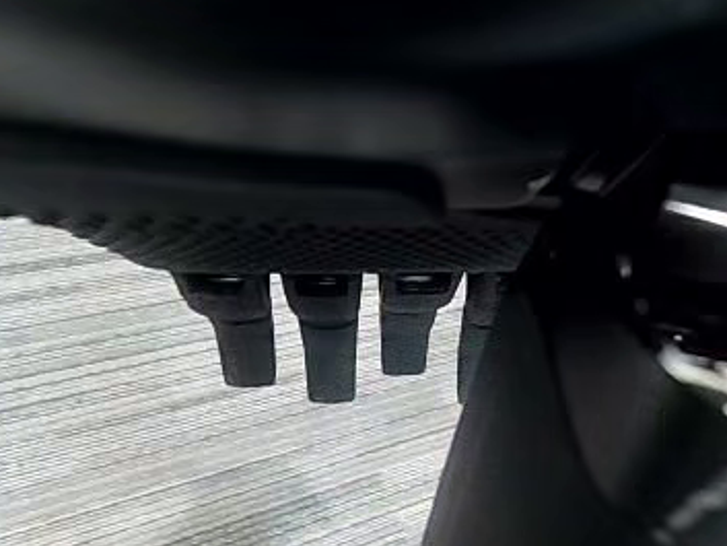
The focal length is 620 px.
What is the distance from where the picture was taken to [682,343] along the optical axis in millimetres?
60

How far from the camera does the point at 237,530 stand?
1.765 ft

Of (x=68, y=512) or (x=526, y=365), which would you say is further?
(x=68, y=512)

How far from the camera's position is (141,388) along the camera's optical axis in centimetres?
56.2

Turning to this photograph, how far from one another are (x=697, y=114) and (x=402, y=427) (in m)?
0.570

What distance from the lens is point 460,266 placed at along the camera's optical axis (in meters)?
0.088

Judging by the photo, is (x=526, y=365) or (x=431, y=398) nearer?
(x=526, y=365)

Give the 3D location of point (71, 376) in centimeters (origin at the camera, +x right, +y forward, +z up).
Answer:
(-25.5, 55.4, -9.1)

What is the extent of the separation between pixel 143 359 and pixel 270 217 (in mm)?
537

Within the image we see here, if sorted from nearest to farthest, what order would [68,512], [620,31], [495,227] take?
1. [620,31]
2. [495,227]
3. [68,512]

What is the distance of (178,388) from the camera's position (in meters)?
0.568

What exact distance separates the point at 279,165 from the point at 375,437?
21.89 inches

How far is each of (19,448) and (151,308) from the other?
15.9 centimetres

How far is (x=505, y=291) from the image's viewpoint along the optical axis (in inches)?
2.83

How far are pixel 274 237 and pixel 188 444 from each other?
520 millimetres

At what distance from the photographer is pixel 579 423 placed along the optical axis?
0.059 m

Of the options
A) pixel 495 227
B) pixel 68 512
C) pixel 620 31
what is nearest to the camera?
pixel 620 31

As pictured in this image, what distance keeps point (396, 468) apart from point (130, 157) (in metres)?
0.563

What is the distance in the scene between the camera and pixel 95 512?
0.521 meters

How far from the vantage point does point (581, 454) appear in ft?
0.194

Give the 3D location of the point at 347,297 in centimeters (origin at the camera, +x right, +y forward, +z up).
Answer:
(-0.3, 12.0, -0.5)

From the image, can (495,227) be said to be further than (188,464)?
No

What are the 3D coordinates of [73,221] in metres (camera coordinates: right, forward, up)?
(-0.035, 0.078, 0.006)
